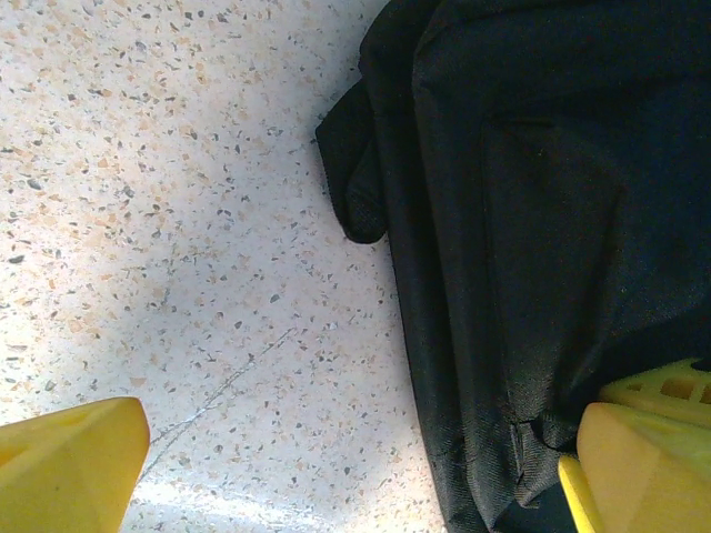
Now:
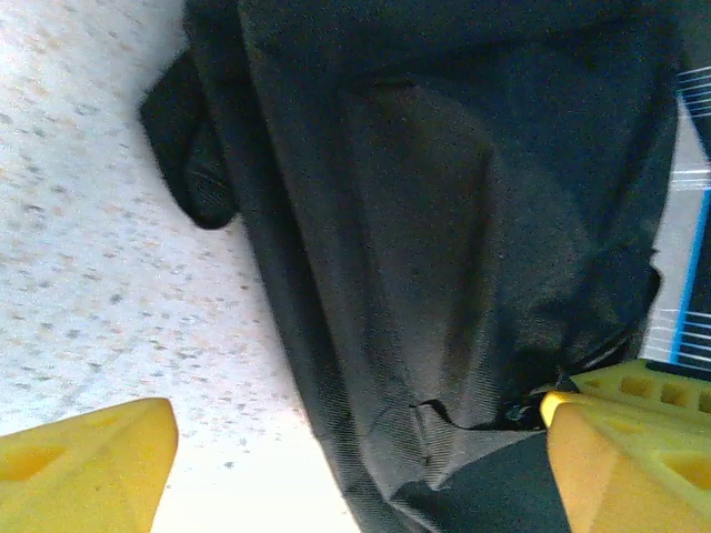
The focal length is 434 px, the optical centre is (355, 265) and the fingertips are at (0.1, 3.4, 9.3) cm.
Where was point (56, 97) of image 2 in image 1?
[253, 120]
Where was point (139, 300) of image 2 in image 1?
[292, 301]
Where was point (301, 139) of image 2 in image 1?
[449, 170]
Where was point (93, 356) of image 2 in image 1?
[250, 347]
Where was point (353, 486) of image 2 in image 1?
[459, 514]
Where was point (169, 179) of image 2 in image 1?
[332, 195]
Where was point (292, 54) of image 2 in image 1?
[450, 93]
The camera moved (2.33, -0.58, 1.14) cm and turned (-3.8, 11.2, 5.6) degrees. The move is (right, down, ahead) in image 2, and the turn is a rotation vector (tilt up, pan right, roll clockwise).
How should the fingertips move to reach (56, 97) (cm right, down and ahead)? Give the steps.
In image 1: (253, 120)
Lens distortion: small
With the camera's turn undone = (253, 120) rotated by (3.8, -11.2, -5.6) degrees = (137, 91)
Shift in x = 137 - 56 = 81 px
Pixels from centre = 137 - 355 = -218 px
Depth = (focal length * move right - pixels from centre * move ahead) / shift = (434 * 2.33 - (-218) * 1.14) / 81 = (1011.22 - (-248.52)) / 81 = 1259.74 / 81 = 15.6 cm
Right of the camera ≈ -10.9 cm
Down from the camera ≈ -6.2 cm
From the fingertips = (right, down, depth) - fingertips = (-10.9, -6.2, 15.6) - (0.1, 3.4, 9.3) = (-11.0, -9.6, 6.3) cm
Between the fingers? no
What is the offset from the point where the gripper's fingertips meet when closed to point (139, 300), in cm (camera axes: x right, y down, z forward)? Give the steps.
In image 1: (292, 301)
Lens distortion: small
With the camera's turn undone = (292, 301) rotated by (3.8, -11.2, -5.6) degrees = (205, 284)
Shift in x = 205 - 139 = 66 px
Pixels from centre = 205 - 355 = -150 px
Depth = (focal length * move right - pixels from centre * move ahead) / shift = (434 * 2.33 - (-150) * 1.14) / 66 = (1011.22 - (-171)) / 66 = 1182.22 / 66 = 17.9 cm
Right of the camera = (x - centre x) * depth / focal length = (139 - 355) * 17.9 / 434 = -8.9 cm
Down from the camera = (y - centre y) * depth / focal length = (300 - 265) * 17.9 / 434 = 1.4 cm
From the fingertips = (right, down, depth) - fingertips = (-8.9, 1.4, 17.9) - (0.1, 3.4, 9.3) = (-9.0, -2.0, 8.6) cm
Between the fingers? no
